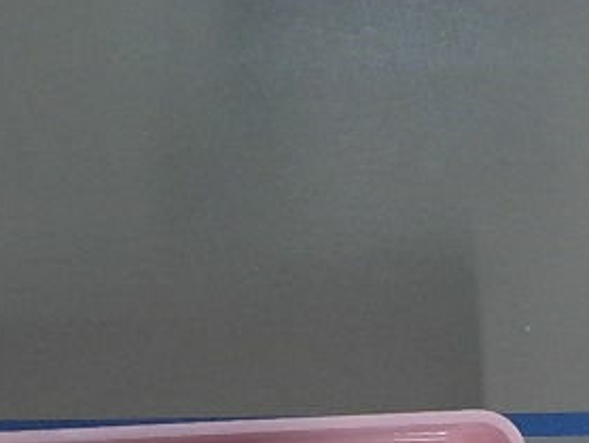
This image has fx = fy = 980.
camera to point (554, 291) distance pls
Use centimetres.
About 42.2 centimetres from the camera.

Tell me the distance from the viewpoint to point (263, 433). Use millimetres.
I'd say 327 millimetres.

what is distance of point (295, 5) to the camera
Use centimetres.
About 45.8 centimetres from the camera.

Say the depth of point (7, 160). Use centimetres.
Approximately 45.7 centimetres.

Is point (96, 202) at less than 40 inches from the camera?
yes

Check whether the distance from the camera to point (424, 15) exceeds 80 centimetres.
no

